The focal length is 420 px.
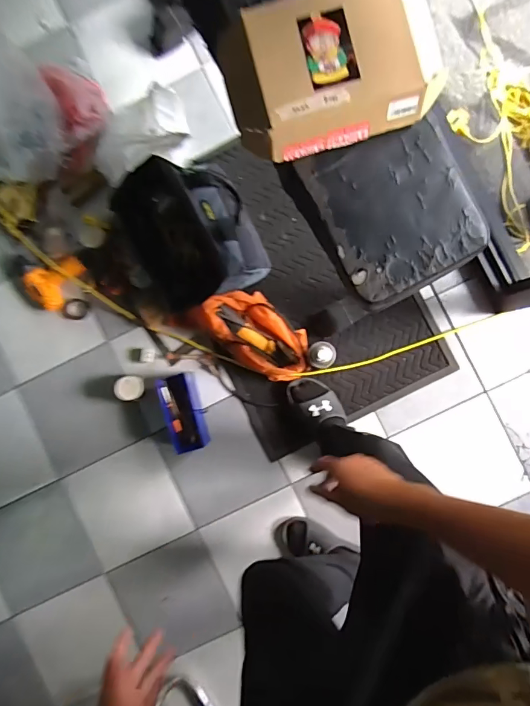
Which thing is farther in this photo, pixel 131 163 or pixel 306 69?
pixel 131 163

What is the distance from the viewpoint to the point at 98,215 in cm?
120.7

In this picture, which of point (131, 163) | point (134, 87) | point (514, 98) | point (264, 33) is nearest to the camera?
point (264, 33)

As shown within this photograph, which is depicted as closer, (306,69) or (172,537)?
(306,69)

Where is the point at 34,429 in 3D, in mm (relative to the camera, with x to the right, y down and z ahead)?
(-693, 230, 1270)

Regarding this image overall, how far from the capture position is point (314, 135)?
2.353 ft

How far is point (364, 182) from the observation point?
75.9cm

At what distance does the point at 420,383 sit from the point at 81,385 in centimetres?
97.9

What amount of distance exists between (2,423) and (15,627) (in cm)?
59.9

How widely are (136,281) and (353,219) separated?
0.66m

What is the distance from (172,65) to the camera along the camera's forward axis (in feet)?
4.03

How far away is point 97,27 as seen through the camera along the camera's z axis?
1.24m

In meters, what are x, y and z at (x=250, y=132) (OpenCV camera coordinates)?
(-0.025, -0.371, 0.710)

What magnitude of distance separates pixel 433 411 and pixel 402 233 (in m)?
0.61

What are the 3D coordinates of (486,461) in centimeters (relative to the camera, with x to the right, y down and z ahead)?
(61.9, 30.2, 117.7)

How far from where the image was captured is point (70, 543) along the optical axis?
127.6 centimetres

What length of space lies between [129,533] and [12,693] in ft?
1.89

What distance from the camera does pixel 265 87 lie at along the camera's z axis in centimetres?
68.4

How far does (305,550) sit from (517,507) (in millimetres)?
597

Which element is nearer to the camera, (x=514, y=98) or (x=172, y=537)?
(x=172, y=537)

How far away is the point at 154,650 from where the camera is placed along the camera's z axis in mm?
569

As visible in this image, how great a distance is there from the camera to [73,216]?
1.22 metres

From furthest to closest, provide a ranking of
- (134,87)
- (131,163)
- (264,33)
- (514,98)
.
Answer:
1. (514,98)
2. (134,87)
3. (131,163)
4. (264,33)
